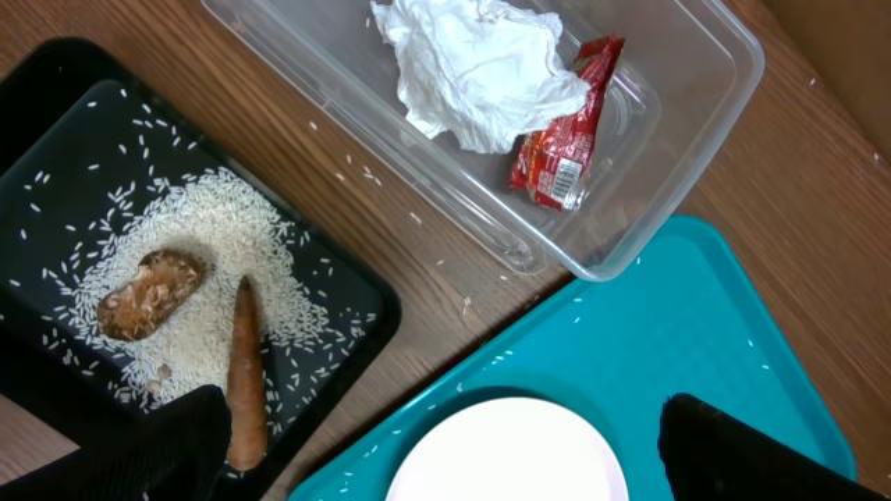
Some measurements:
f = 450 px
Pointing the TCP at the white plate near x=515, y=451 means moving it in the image down.
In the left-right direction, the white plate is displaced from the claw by 5.2 centimetres to the right.
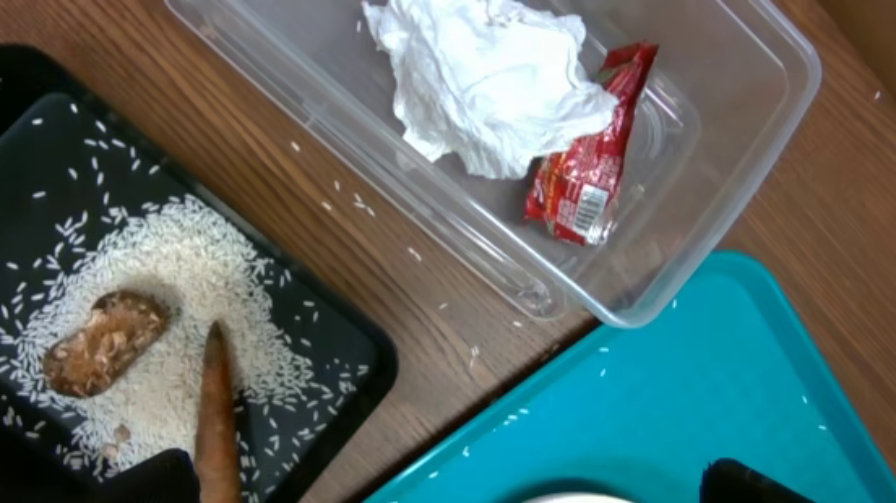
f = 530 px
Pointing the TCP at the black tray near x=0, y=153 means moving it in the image up.
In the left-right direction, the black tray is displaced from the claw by 25.2 centimetres to the left.
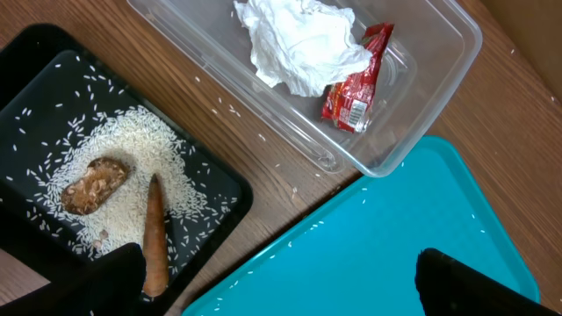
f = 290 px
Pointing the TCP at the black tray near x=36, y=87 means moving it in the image up.
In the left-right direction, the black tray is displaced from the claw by 25.4 centimetres to the left.
